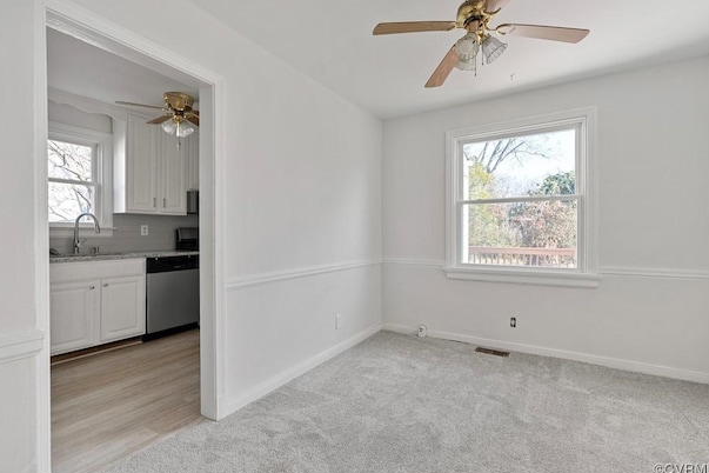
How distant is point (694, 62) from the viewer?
2687 mm

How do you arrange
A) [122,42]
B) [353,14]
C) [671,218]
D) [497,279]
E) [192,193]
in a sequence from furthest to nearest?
1. [192,193]
2. [497,279]
3. [671,218]
4. [353,14]
5. [122,42]

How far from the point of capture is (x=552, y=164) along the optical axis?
3309mm

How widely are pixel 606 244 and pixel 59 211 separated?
5.12m

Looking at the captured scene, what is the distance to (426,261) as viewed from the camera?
3894 mm

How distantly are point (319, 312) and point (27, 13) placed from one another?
2.52m

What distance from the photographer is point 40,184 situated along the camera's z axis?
4.71ft

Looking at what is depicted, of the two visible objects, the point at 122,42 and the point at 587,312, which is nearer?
the point at 122,42

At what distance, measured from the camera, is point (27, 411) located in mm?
1396

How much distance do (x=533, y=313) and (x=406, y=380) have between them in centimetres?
143

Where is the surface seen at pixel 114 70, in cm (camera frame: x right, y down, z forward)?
(-188, -131, 279)

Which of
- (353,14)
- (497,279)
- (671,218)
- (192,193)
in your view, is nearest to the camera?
(353,14)

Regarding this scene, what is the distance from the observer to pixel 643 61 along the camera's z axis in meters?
2.74

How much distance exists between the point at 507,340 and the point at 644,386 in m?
1.05

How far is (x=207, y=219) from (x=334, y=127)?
1611 millimetres

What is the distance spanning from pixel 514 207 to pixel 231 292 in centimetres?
270

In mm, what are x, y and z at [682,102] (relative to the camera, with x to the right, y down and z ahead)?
(2472, -1008, 2731)

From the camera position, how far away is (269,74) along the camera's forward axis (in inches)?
101

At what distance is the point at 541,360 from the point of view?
3.18 meters

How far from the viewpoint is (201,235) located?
7.27ft

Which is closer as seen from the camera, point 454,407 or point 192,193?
point 454,407

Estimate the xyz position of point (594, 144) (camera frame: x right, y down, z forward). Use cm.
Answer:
(201, -78, 304)

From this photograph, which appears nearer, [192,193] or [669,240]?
[669,240]
